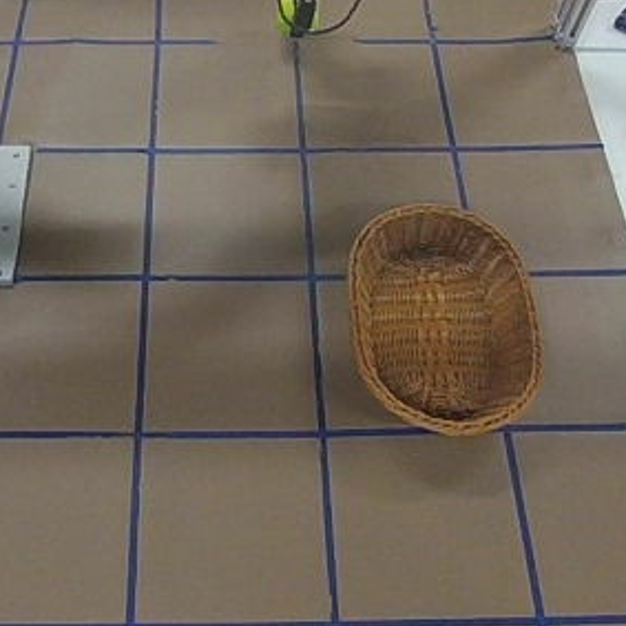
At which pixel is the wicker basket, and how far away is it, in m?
(445, 306), 1.133 m
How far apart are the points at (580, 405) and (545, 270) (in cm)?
21.2
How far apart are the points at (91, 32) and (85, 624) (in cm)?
99.0
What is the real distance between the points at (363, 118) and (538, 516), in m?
0.68
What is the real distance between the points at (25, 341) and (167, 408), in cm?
22.4
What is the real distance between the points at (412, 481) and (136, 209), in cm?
56.7
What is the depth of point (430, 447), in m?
1.05
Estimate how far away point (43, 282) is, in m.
1.18
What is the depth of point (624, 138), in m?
1.41
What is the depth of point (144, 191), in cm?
126.0
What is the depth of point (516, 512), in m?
1.01
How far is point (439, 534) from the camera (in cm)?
99.7
